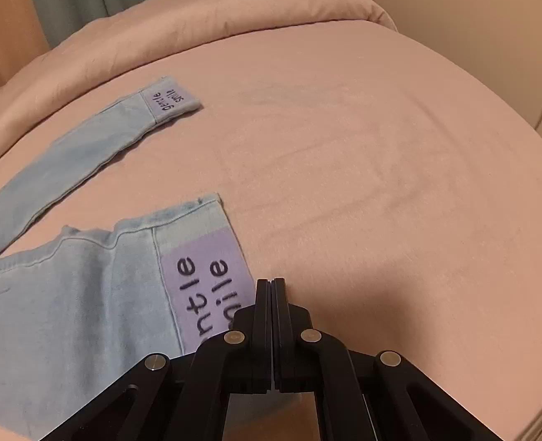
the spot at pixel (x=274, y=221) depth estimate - 0.17 m
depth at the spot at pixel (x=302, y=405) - 0.11 m
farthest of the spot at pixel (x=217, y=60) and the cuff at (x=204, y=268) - the spot at pixel (x=217, y=60)
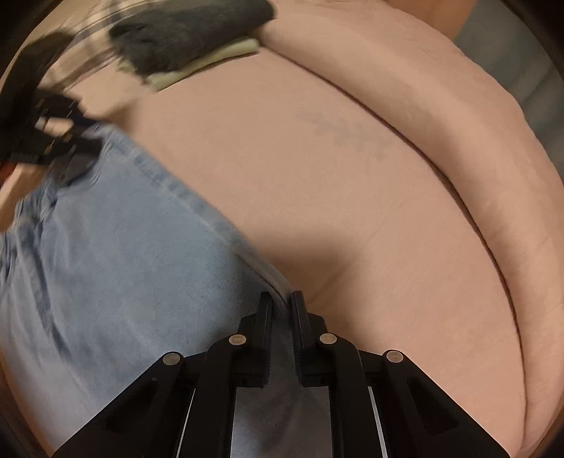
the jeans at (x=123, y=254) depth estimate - 0.14 m
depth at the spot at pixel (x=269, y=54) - 0.28 m
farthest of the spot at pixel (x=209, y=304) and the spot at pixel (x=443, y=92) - the spot at pixel (x=443, y=92)
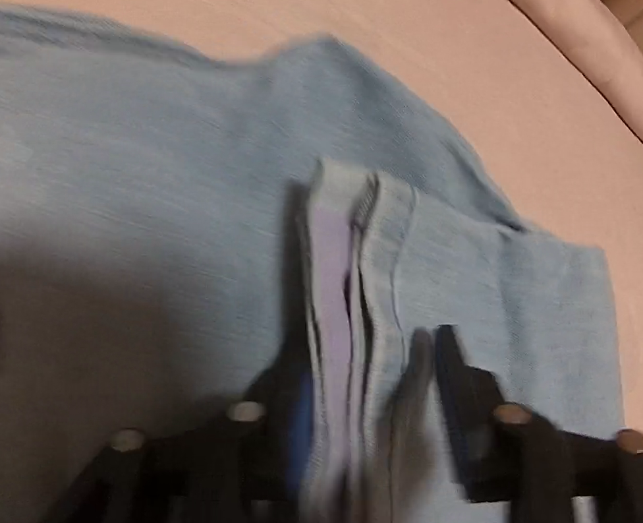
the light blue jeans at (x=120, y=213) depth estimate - 0.12 m
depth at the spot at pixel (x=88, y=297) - 0.11 m
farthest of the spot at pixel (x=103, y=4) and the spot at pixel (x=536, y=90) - the spot at pixel (x=536, y=90)
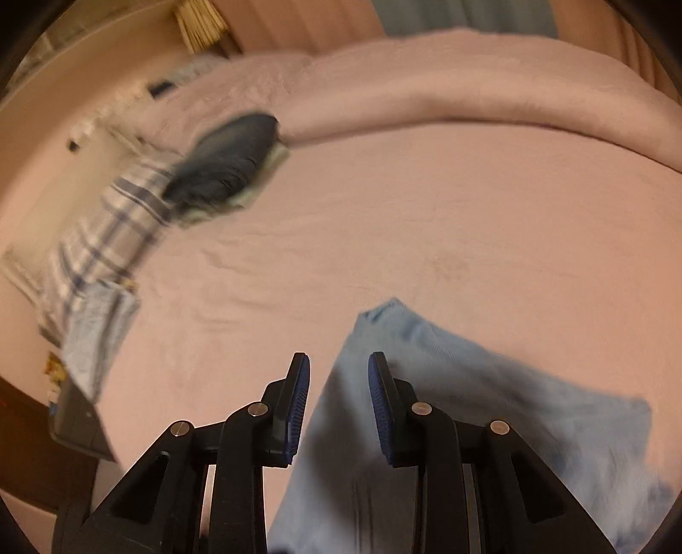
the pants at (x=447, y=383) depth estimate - 0.15 m
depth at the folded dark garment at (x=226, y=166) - 0.40 m
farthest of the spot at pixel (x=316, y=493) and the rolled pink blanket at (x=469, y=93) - the rolled pink blanket at (x=469, y=93)
